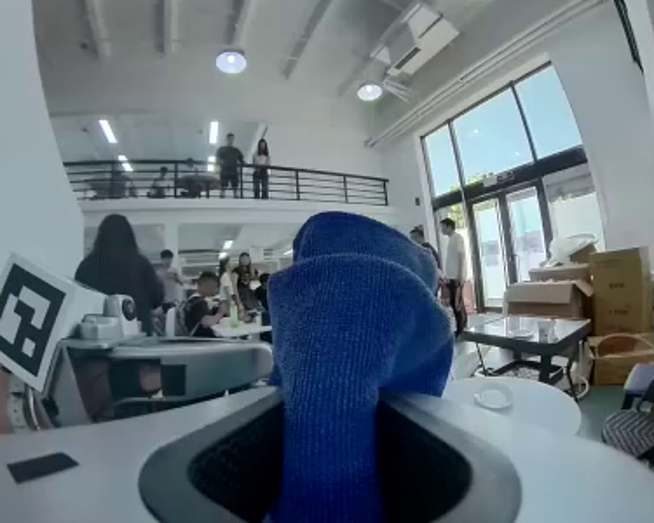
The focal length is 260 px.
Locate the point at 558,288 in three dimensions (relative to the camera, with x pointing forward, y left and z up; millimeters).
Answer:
(2191, -2410, -293)

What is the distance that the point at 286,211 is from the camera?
5.342m

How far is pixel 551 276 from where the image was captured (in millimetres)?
2637

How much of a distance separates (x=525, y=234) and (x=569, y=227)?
2.651ft

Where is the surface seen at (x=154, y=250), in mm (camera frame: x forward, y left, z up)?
(4861, 3533, 221)

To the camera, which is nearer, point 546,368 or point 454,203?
point 546,368

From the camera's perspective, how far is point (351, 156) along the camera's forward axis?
255.66 inches

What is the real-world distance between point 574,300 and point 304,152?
19.181 feet

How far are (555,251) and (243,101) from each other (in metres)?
6.688

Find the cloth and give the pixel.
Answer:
(351,305)

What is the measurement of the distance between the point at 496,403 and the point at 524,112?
5.423 m

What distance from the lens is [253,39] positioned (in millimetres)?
4476

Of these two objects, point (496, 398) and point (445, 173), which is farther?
point (445, 173)

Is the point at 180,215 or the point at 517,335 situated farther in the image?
the point at 180,215

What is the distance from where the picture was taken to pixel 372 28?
168.06 inches

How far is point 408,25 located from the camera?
3.389m

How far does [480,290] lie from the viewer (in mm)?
5003

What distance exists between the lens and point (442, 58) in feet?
14.616
